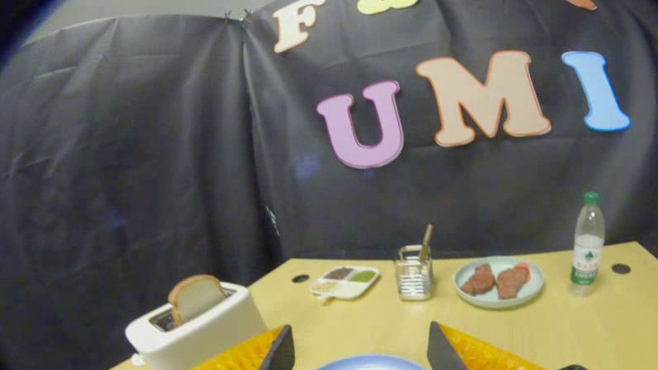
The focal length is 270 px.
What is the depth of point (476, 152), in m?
0.756
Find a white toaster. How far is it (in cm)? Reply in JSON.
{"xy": [203, 337], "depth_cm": 27.9}
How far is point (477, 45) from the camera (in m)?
0.623
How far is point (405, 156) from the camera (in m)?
0.855
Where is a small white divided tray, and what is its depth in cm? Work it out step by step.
Location: (345, 282)
Edge pixels: (311, 283), (374, 283)
Size in the image = 374 - 311 = 63 px
Physical size ~ 16.9 cm
Distance from the camera = focal length * physical size / size in the image = 270 * 16.9 / 63 = 72.4 cm
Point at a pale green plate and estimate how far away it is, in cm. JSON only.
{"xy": [490, 302], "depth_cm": 47.2}
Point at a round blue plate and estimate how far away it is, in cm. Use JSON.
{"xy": [367, 363], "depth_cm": 36.6}
